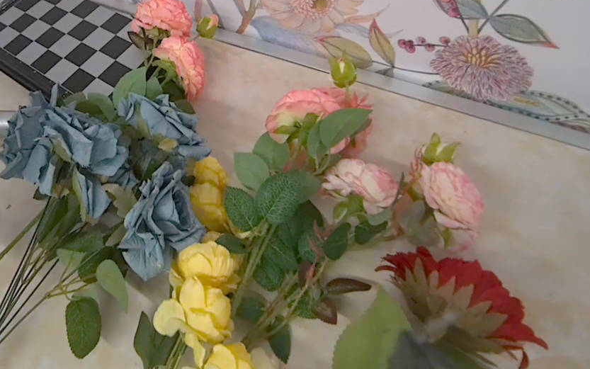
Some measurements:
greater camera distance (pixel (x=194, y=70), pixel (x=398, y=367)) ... Pixel (x=194, y=70).
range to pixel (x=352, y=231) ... 45.9 cm.
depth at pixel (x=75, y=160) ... 39.6 cm.
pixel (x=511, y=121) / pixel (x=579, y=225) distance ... 11.9 cm.
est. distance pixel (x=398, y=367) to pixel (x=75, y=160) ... 36.0 cm.
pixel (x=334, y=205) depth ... 48.5 cm.
